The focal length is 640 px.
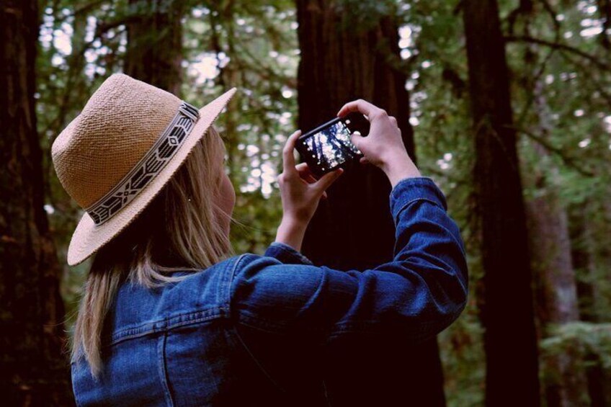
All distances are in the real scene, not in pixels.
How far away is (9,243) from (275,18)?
13.5 ft

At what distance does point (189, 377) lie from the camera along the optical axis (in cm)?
144

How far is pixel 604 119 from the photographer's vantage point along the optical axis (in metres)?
8.09

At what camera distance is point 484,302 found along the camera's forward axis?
6062 mm

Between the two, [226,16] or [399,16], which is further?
[226,16]

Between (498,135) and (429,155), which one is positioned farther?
(429,155)

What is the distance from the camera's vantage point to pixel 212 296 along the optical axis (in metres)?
1.42

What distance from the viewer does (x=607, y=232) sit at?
13312 mm

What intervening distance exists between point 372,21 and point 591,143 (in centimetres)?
515

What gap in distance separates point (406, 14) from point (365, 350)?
9.59 ft

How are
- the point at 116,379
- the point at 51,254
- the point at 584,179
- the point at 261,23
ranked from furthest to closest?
the point at 584,179
the point at 261,23
the point at 51,254
the point at 116,379

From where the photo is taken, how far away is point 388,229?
307 centimetres

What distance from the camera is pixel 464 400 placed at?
10.3 metres

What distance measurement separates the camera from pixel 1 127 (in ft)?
11.2

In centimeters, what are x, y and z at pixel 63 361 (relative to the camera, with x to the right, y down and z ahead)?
(-132, 86, 346)

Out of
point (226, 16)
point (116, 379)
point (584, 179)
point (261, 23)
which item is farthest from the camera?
point (584, 179)

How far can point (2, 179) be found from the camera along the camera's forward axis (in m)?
3.36

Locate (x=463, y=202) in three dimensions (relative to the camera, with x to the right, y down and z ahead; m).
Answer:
(1.63, -0.01, 6.57)

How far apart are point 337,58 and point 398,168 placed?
1.83 meters

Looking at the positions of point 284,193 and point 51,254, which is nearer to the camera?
point 284,193

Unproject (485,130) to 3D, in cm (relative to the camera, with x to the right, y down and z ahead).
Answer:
(159, -65, 565)

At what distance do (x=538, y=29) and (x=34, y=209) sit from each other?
6.40 meters

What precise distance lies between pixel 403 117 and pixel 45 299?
2.12 metres
